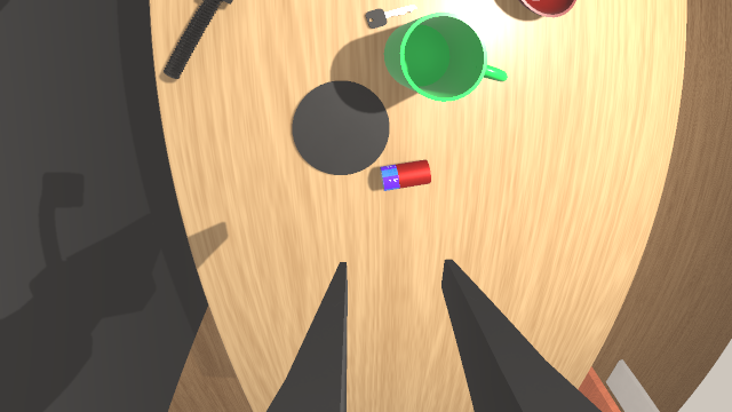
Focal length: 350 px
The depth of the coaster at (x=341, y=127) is 349 mm.
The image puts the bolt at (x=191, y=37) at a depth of 280 mm.
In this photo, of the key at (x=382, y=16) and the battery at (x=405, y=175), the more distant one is the battery.
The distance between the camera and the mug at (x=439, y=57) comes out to 326 mm.
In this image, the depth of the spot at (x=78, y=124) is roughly 447 mm.
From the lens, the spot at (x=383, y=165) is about 374 mm away.
